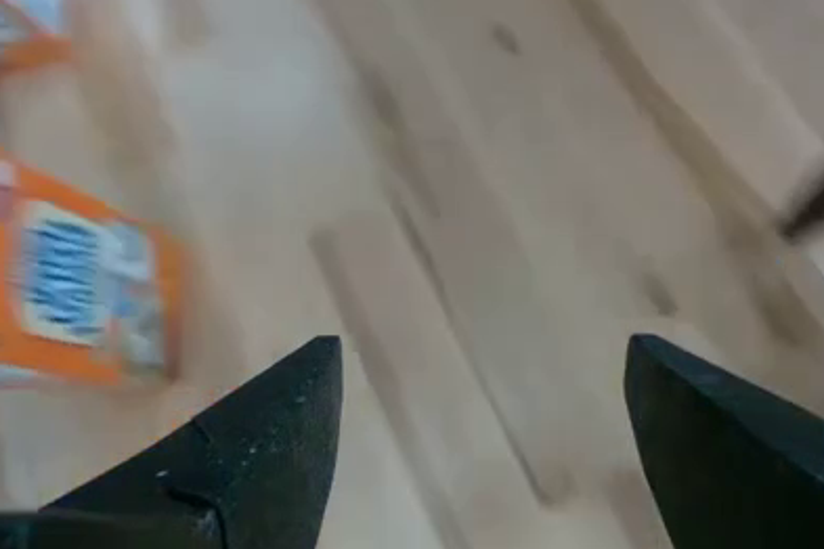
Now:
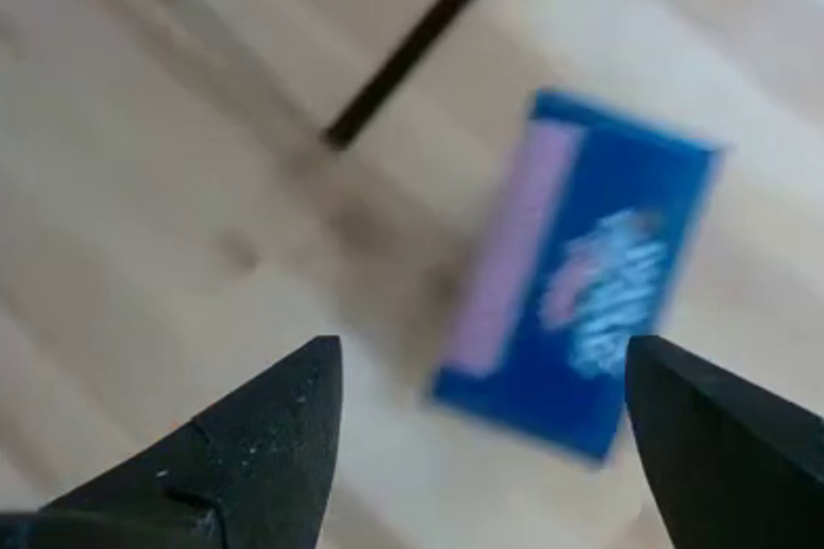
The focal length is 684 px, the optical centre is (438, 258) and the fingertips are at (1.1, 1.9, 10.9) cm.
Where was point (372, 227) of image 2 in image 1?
[801, 322]
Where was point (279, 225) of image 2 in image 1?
[706, 284]
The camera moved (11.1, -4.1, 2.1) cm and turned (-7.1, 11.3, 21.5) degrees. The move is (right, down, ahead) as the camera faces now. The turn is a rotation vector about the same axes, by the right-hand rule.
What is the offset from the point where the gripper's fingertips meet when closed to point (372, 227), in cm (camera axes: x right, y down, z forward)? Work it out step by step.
Same point in image 1: (801, 322)
Lens distortion: small
With the camera's turn undone = (801, 322) rotated by (7.1, -11.3, -21.5) degrees = (630, 133)
Shift in x = 630 - 372 = 258 px
Pixels from centre = 630 - 438 = 192 px
Depth = (focal length · move right - pixels from centre · move ahead) / shift = (684 · 11.1 - 192 · 2.1) / 258 = (7592.4 - 403.2) / 258 = 7189.2 / 258 = 27.9 cm
Right of the camera = (x - centre x) · depth / focal length = (372 - 438) · 27.9 / 684 = -2.7 cm
Down from the camera = (y - centre y) · depth / focal length = (227 - 258) · 27.9 / 684 = -1.3 cm
Offset = (right, down, depth) - fingertips = (-2.7, -1.3, 27.9) - (1.1, 1.9, 10.9) = (-3.8, -3.2, 17.0) cm
Between the fingers? no
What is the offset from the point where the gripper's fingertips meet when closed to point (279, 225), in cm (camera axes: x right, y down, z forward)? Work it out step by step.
Same point in image 1: (706, 284)
Lens distortion: small
With the camera's turn undone = (706, 284) rotated by (7.1, -11.3, -21.5) degrees = (541, 130)
Shift in x = 541 - 279 = 262 px
Pixels from centre = 541 - 438 = 103 px
Depth = (focal length · move right - pixels from centre · move ahead) / shift = (684 · 11.1 - 103 · 2.1) / 262 = (7592.4 - 216.3) / 262 = 7376.1 / 262 = 28.2 cm
Right of the camera = (x - centre x) · depth / focal length = (279 - 438) · 28.2 / 684 = -6.6 cm
Down from the camera = (y - centre y) · depth / focal length = (225 - 258) · 28.2 / 684 = -1.4 cm
Offset = (right, down, depth) - fingertips = (-6.6, -1.4, 28.2) - (1.1, 1.9, 10.9) = (-7.7, -3.3, 17.3) cm
Between the fingers? no
